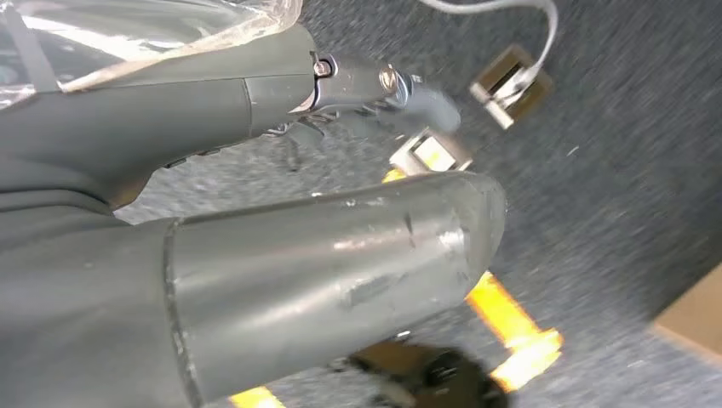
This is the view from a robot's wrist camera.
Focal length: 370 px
Estimate, in the real 3D scene, the distance from point (471,133) to point (444,336). Tell me briefly.
Straight line: 39.6 centimetres.
distance camera point (471,133)
Tell me briefly.
About 71.9 centimetres.
How far is point (375,169) to point (529,283)? Tell me briefly.
I'd say 37.6 centimetres.
Tell me if point (444,336) is nearer to the camera than 100 centimetres.
yes
